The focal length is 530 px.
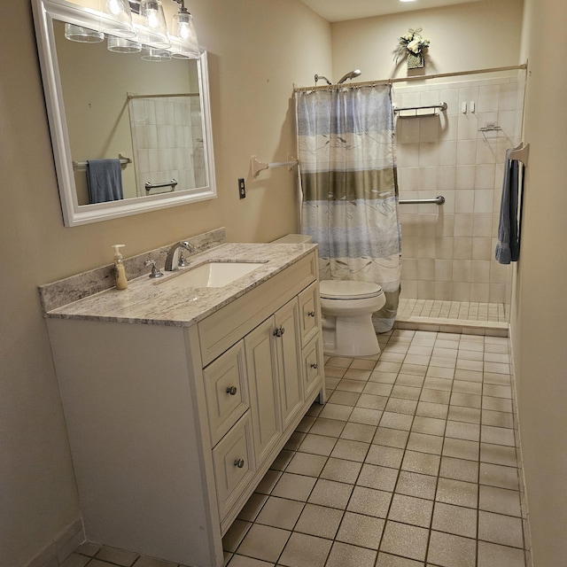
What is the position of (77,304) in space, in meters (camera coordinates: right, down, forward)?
(-0.69, 0.07, 1.79)

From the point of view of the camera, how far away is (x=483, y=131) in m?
4.15

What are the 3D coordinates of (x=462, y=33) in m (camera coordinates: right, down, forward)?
(1.37, -1.91, 4.08)

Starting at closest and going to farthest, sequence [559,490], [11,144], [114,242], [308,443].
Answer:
[559,490], [11,144], [114,242], [308,443]

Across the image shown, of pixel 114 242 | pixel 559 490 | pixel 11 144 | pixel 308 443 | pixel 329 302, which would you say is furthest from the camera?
pixel 329 302

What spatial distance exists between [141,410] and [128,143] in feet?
3.40

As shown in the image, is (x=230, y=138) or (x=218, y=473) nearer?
(x=218, y=473)

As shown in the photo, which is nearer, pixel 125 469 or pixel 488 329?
pixel 125 469

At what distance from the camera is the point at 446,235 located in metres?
4.45

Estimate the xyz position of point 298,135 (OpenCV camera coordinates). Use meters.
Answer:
(0.10, -1.02, 3.67)

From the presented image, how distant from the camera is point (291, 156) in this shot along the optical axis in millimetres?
3656

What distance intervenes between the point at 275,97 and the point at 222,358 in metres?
2.17

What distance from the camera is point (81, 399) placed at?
1.76 meters

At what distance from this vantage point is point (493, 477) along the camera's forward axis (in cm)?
216

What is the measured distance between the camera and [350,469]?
7.38ft

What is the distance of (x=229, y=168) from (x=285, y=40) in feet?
3.94

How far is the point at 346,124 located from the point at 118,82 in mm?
1863

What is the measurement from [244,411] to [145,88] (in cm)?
135

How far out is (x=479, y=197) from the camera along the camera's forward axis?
4277mm

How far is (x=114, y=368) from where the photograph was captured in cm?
168

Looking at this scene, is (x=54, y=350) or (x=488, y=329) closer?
(x=54, y=350)

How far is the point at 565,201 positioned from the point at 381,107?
2413mm

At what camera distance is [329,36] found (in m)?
4.38
